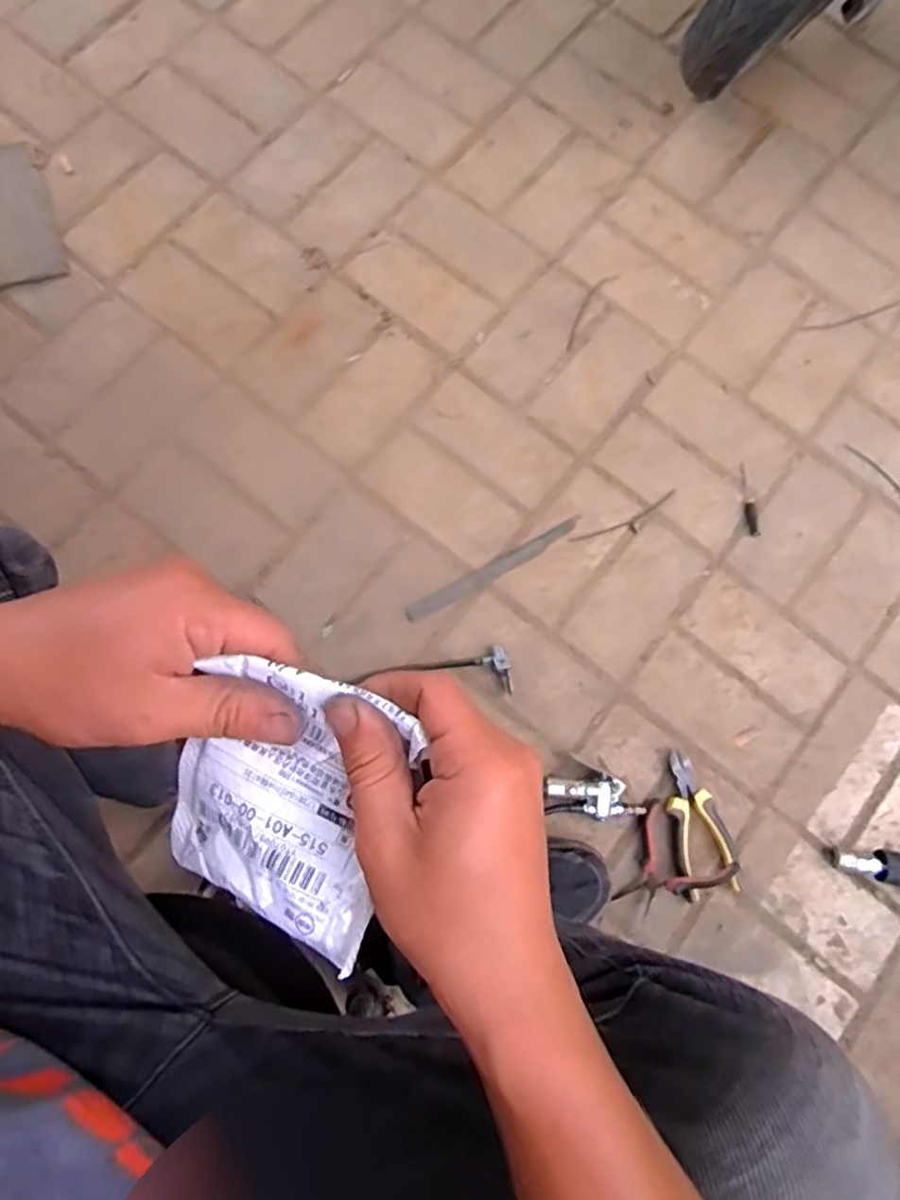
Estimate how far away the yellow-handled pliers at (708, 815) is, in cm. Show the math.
Edge pixels: (668, 752), (691, 872)
Actual size across the line of sight: about 12.8 cm
Size in pixels = sqrt((691 - 668)^2 + (872 - 752)^2) = 122 px
Focal length: about 680 px
Depth = focal length * actual size / size in pixels = 680 * 12.8 / 122 = 71.3 cm
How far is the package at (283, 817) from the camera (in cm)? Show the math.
Edge pixels: (362, 688), (281, 931)
Actual size across the line of sight: about 10.2 cm
Size in pixels = sqrt((362 - 281)^2 + (931 - 688)^2) = 256 px
Depth = focal length * actual size / size in pixels = 680 * 10.2 / 256 = 27.1 cm
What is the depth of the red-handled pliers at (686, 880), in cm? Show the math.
Edge pixels: (612, 900), (738, 864)
Actual size across the line of sight: about 13.6 cm
Size in pixels = sqrt((738 - 612)^2 + (900 - 864)^2) = 131 px
Depth = focal length * actual size / size in pixels = 680 * 13.6 / 131 = 70.6 cm
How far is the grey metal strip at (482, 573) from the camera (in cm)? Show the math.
Edge pixels: (406, 618), (574, 527)
Actual size across the line of sight: about 22.2 cm
Size in pixels = sqrt((574 - 406)^2 + (618 - 527)^2) = 191 px
Depth = focal length * actual size / size in pixels = 680 * 22.2 / 191 = 79.0 cm
